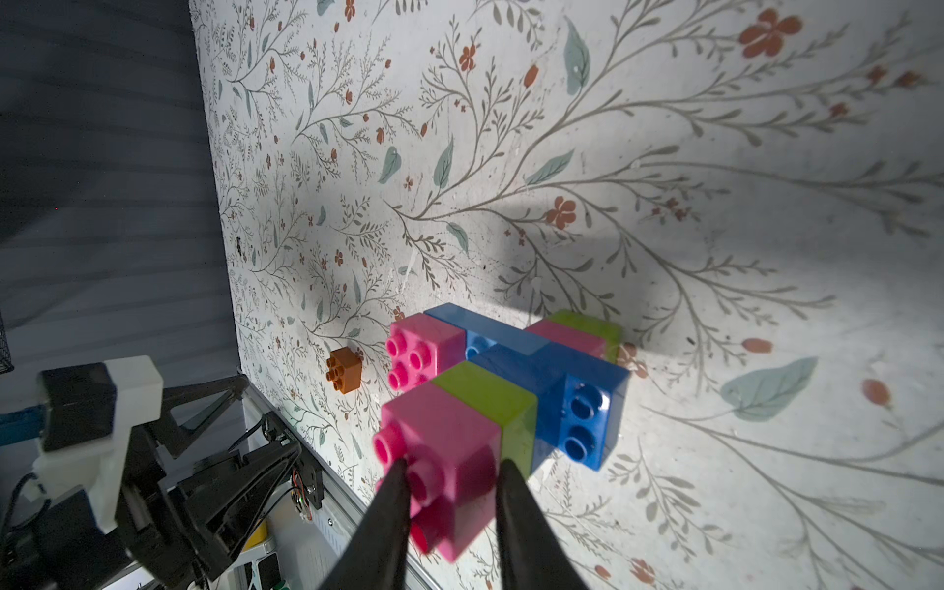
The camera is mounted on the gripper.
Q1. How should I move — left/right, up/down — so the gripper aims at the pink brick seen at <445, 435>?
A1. left by 0.2 in / up by 0.6 in

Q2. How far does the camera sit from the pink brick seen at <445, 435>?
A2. 3.5 in

